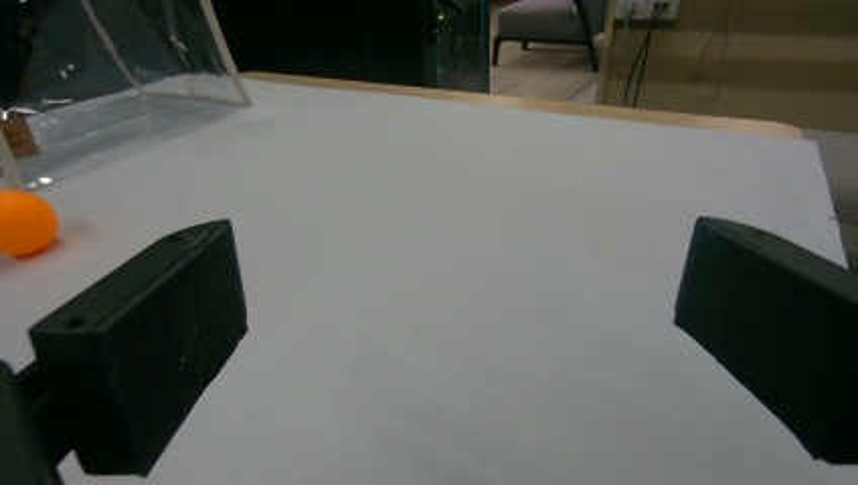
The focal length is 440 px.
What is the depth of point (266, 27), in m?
1.10
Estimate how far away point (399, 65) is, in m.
1.70
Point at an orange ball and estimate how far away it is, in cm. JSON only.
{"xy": [27, 217], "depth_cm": 26.4}
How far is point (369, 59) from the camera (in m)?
1.54
